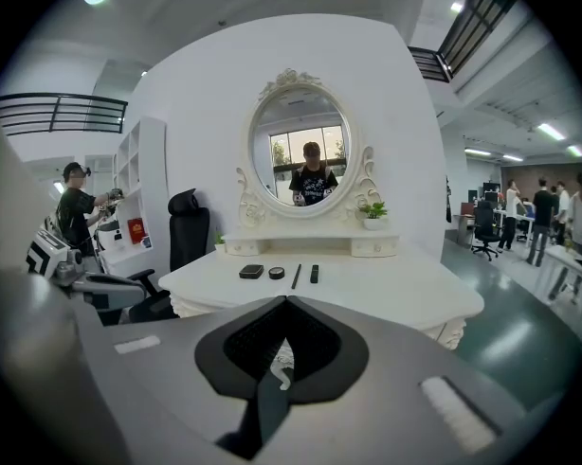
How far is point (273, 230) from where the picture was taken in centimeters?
Somewhere near 65.9 cm.

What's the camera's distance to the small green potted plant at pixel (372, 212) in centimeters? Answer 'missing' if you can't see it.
Looks like 47.1 cm.

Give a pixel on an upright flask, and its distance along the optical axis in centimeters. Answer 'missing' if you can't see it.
missing

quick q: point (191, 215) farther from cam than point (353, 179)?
yep

